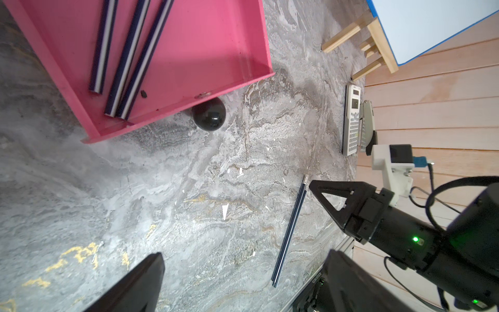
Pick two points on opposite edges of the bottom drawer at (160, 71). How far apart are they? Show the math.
True size ~ 16.9 cm
Edges: (48, 71), (273, 71)
Apparent size = 273 - 48 = 225 px
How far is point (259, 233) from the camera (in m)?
0.262
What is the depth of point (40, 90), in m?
0.107
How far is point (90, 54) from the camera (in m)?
0.114
